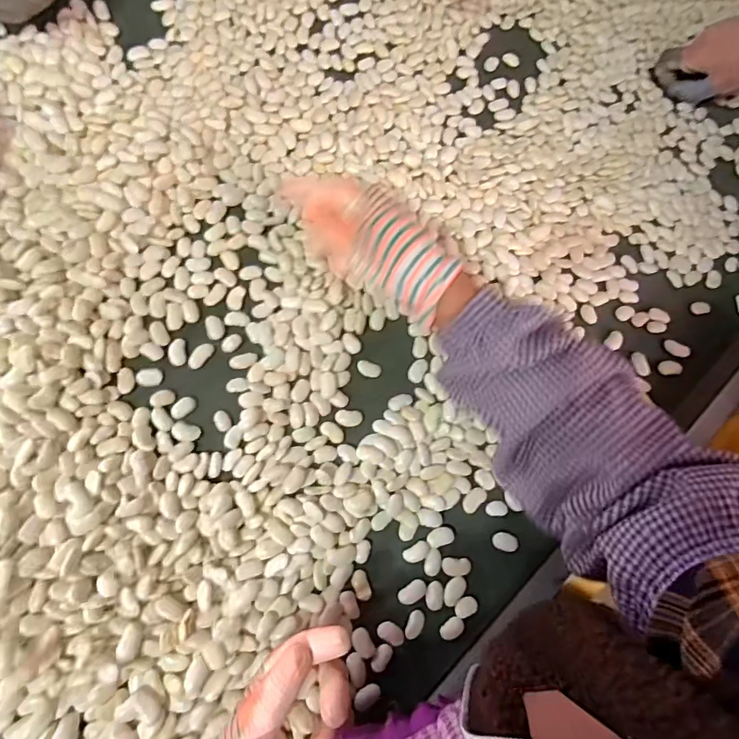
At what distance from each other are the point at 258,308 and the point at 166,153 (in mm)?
176

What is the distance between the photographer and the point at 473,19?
584 millimetres

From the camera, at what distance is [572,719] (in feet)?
0.638

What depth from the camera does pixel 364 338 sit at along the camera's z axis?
1.518 ft

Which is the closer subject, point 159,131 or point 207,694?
point 207,694

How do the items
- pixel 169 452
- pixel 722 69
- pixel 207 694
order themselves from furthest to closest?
pixel 722 69 → pixel 169 452 → pixel 207 694

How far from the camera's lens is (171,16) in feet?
1.697

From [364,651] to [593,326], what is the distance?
0.374 metres

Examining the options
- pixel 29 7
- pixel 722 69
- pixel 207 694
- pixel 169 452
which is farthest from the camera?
pixel 722 69

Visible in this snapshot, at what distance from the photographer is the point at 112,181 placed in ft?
1.469

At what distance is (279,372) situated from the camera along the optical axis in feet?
1.444

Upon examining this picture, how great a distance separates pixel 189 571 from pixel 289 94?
47.9cm

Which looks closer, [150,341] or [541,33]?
[150,341]

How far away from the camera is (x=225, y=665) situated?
1.177 feet

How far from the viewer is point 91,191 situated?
44.1 centimetres

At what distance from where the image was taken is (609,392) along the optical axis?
1.019 ft

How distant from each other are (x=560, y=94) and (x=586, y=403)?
452mm

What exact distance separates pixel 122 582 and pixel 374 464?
0.216 meters

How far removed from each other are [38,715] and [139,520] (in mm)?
144

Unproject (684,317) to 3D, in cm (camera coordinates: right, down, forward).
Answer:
(33.3, -5.5, 50.8)

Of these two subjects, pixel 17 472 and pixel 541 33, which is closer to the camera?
pixel 17 472

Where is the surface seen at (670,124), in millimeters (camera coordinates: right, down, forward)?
(371, -303, 594)

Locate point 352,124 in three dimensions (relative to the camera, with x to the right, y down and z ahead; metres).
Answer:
(-0.019, -0.266, 0.521)
